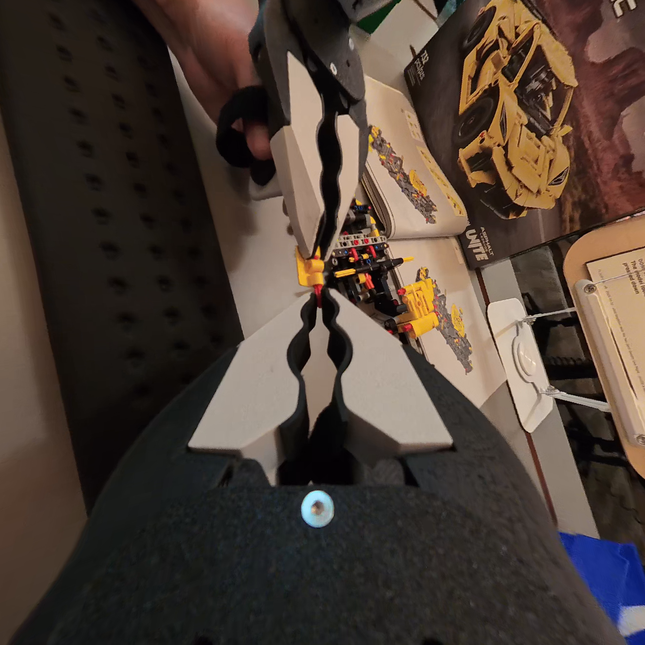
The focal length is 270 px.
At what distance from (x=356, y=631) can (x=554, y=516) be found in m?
0.61

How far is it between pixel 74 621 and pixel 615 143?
1.761ft

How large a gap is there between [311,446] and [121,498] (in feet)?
0.62

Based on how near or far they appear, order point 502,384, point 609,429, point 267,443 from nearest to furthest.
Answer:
point 267,443, point 502,384, point 609,429

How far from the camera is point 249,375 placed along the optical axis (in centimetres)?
8.3

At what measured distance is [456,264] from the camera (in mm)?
440

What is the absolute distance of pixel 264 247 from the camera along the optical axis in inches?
9.76

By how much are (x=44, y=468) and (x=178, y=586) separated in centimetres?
16.4

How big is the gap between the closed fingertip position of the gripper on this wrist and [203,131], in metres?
0.20

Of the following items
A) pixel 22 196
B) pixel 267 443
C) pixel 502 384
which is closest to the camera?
pixel 267 443

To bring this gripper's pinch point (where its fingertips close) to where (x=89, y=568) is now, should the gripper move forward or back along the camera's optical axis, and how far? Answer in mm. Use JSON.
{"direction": "back", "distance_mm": 107}

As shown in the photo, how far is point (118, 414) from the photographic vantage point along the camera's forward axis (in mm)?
144

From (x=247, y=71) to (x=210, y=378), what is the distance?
18.8 centimetres

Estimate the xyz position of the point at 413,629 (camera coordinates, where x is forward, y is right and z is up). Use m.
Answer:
(0.037, 0.012, -0.042)

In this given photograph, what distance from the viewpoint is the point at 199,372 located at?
17.4 cm

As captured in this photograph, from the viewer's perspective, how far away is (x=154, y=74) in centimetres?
20.1

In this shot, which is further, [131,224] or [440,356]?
[440,356]

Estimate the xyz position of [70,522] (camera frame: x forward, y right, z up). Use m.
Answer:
(0.143, -0.133, -0.105)

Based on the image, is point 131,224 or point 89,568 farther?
point 131,224

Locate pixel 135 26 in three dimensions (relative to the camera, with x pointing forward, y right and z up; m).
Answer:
(0.199, -0.138, 0.218)

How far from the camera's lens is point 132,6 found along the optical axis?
0.659ft

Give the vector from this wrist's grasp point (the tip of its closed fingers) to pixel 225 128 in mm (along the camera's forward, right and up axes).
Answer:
(9, -57, 100)

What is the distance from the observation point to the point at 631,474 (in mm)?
2752

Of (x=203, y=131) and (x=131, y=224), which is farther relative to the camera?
(x=203, y=131)

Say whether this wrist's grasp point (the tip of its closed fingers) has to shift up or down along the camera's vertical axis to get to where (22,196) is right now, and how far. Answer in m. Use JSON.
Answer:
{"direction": "up", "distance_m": 0.054}

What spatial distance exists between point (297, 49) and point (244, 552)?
8.20 inches

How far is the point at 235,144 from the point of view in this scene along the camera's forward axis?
0.564 feet
